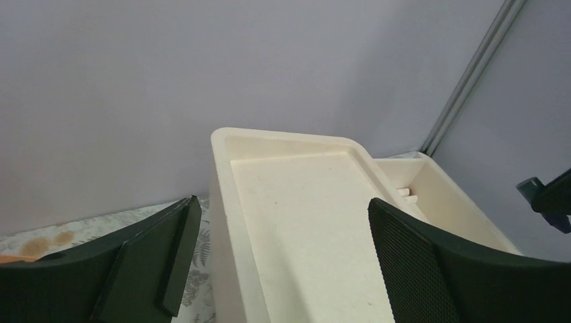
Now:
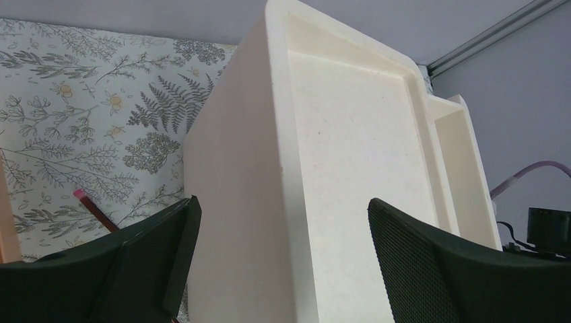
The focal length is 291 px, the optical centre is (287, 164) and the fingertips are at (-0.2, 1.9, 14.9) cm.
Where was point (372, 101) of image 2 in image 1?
[320, 173]
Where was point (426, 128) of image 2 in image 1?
[376, 178]
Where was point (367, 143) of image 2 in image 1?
[322, 201]
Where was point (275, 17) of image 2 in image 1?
[218, 140]
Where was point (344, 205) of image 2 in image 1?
[308, 248]
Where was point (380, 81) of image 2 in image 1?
[326, 159]
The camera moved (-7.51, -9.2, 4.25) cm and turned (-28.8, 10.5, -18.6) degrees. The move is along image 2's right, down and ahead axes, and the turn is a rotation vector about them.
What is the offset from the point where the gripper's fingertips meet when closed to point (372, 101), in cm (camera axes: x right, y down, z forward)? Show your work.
Match in image 1: (320, 173)
Lens distortion: small
Without the rotation = (320, 173) rotated by (28.8, -10.5, 18.6) degrees = (288, 21)
Shift in x = 288 - 372 = -84 px
Pixels from centre = 288 - 287 = 1 px
Depth = (focal length * move right - pixels from centre * move ahead) / shift = (291 * (-7.51) - 1 * 4.25) / (-84) = (-2185.41 - 4.25) / (-84) = -2189.66 / (-84) = 26.1 cm
Right of the camera = (x - centre x) * depth / focal length = (372 - 287) * 26.1 / 291 = 7.6 cm
Down from the camera = (y - centre y) * depth / focal length = (101 - 164) * 26.1 / 291 = -5.7 cm
From the fingertips = (right, down, depth) - fingertips = (7.6, -5.7, 26.1) - (-0.2, 1.9, 14.9) = (7.8, -7.6, 11.2) cm
Between the fingers? no
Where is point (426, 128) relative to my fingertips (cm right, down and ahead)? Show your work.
Match in image 1: (376, 178)
Lens distortion: small
Without the rotation = (376, 178) rotated by (28.8, -10.5, 18.6) degrees = (340, 49)
Shift in x = 340 - 426 = -86 px
Pixels from centre = 340 - 287 = 53 px
Depth = (focal length * move right - pixels from centre * move ahead) / shift = (291 * (-7.51) - 53 * 4.25) / (-86) = (-2185.41 - 225.25) / (-86) = -2410.66 / (-86) = 28.0 cm
Right of the camera ~ 13.6 cm
Down from the camera ~ -3.6 cm
From the fingertips = (right, down, depth) - fingertips = (13.6, -3.6, 28.0) - (-0.2, 1.9, 14.9) = (13.8, -5.5, 13.1) cm
Between the fingers? no
